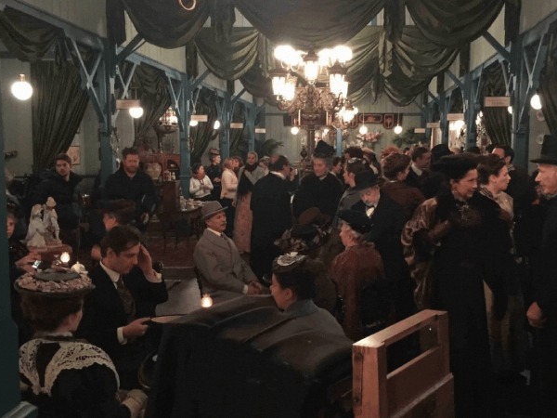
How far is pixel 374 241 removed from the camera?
428 cm

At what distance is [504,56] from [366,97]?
651 inches

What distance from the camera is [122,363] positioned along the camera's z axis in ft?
10.1

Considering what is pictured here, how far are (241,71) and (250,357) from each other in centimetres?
906

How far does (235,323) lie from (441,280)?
6.28ft

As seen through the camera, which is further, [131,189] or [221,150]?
[221,150]

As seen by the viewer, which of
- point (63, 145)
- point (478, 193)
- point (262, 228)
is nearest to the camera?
point (478, 193)

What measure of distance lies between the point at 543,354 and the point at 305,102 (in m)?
5.26

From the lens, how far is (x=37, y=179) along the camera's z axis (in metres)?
8.35

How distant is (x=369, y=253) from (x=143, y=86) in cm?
1008

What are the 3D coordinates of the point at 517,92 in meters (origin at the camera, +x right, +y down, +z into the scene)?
(3.50, -1.71, 9.04)

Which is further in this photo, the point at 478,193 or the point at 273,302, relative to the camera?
the point at 478,193

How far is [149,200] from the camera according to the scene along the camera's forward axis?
682cm

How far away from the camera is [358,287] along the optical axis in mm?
3626

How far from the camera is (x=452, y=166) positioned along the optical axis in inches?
137

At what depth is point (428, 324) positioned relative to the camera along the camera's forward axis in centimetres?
226

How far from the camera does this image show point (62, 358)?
208 centimetres

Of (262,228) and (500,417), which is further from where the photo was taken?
(262,228)

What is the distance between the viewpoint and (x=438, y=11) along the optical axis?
275 inches

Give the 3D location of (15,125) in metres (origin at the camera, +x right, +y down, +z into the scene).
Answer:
(-5.23, -1.65, 12.71)

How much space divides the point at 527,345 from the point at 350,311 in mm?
1641

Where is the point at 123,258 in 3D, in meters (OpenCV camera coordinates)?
(-0.77, 0.25, 3.15)

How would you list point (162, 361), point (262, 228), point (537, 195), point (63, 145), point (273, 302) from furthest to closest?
point (63, 145), point (262, 228), point (537, 195), point (273, 302), point (162, 361)
